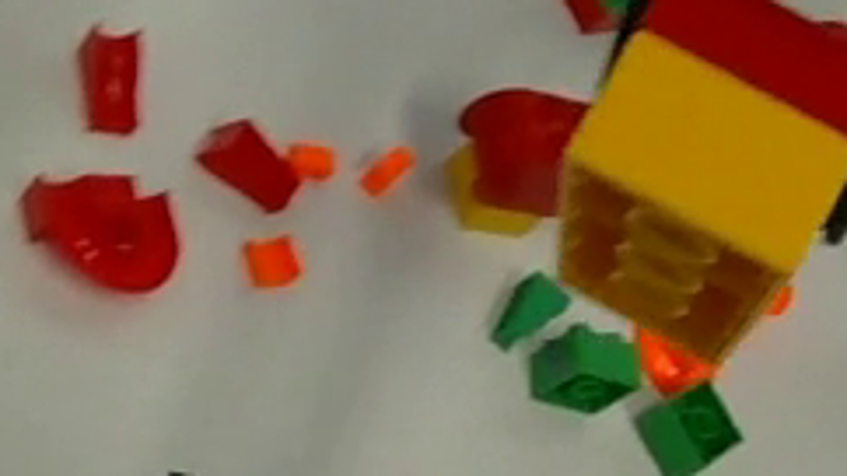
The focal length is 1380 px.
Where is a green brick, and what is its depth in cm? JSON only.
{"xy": [589, 369], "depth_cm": 52.1}
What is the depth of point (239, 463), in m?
0.45
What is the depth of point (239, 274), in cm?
47.5
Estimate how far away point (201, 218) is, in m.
0.47
